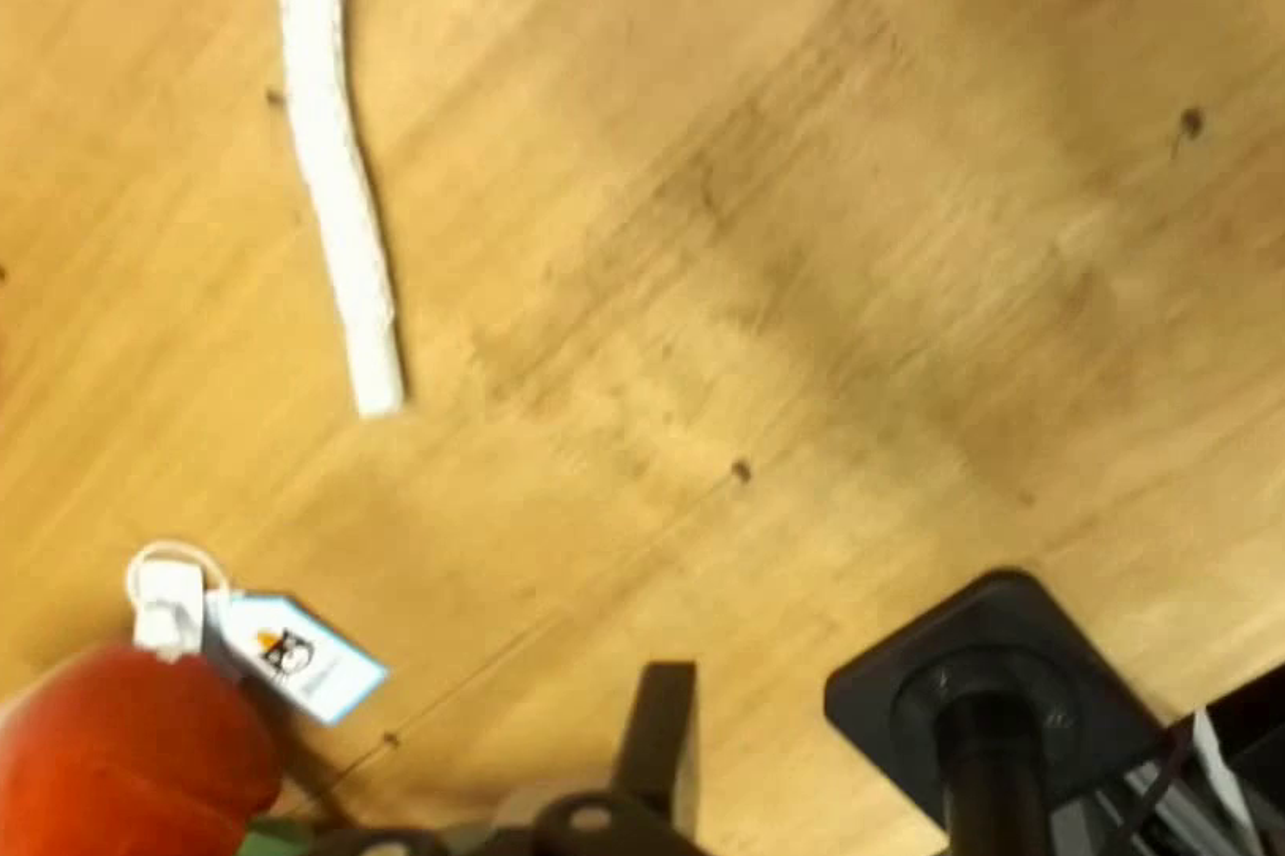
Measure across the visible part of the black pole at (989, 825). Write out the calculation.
True span ≈ 2.7 cm
Edges: (947, 831), (1048, 819)
Span in the image = √((1048 − 947)² + (831 − 819)²) = 102 px
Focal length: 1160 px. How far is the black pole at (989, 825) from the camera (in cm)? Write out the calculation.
Depth = focal length × true span ÷ span in the image = 1160 × 2.7 ÷ 102 = 30.7 cm
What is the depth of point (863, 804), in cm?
38.2
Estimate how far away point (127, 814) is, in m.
0.316
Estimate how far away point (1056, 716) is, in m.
0.339
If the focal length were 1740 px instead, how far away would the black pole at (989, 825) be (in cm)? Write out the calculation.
Depth = focal length × true span ÷ span in the image = 1740 × 2.7 ÷ 102 = 46.1 cm
